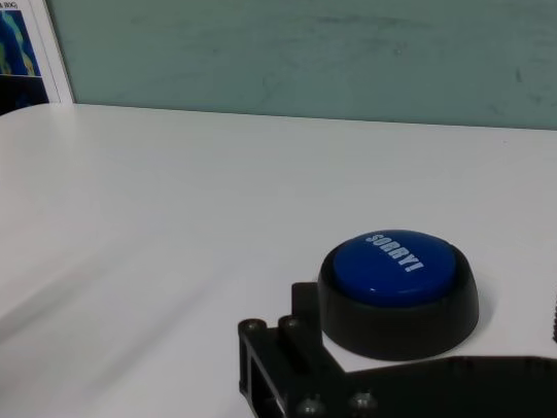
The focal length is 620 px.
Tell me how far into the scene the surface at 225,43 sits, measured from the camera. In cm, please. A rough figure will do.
Roughly 68 cm.
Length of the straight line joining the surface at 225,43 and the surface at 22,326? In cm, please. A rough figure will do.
Roughly 41 cm.
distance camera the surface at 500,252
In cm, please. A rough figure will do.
Roughly 40 cm.
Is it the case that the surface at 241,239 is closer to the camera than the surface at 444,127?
Yep.
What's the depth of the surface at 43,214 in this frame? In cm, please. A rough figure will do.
Roughly 53 cm.
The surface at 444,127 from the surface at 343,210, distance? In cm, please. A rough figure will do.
Roughly 19 cm.
